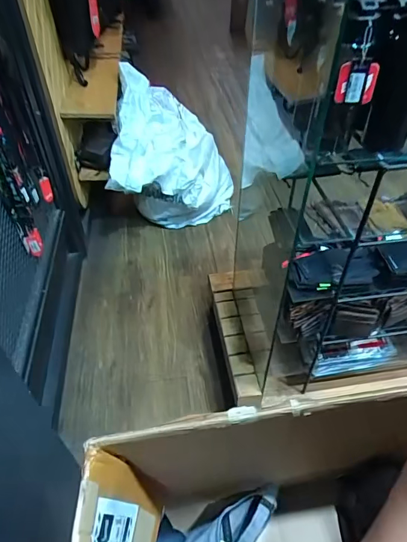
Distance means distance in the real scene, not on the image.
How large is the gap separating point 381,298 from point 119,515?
2.628 ft

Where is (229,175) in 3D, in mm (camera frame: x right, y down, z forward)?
(139, -509, 2073)

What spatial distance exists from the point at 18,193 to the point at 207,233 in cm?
119.1

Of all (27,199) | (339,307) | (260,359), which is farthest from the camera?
(260,359)

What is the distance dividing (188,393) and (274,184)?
2.503 feet

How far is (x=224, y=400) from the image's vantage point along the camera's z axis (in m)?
1.360

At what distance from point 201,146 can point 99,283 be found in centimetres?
83.4

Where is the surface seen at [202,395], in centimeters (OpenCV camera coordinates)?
(-0.3, 43.2, 136.0)

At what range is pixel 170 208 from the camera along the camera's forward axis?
1914mm

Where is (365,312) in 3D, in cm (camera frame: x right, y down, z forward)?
(42.0, 10.7, 101.5)

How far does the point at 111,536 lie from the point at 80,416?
875 mm

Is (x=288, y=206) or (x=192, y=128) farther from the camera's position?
(x=192, y=128)

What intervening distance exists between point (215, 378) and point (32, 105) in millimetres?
1108

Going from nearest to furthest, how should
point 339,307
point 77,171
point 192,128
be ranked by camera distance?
point 339,307 → point 77,171 → point 192,128

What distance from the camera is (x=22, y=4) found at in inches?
53.35

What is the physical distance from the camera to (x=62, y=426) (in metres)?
1.229

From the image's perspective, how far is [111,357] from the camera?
4.734ft

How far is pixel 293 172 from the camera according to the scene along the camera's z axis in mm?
1693

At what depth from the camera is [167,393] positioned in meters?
1.357

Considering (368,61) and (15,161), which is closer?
(368,61)

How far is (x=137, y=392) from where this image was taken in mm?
1354

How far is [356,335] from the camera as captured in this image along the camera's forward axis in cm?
105.3
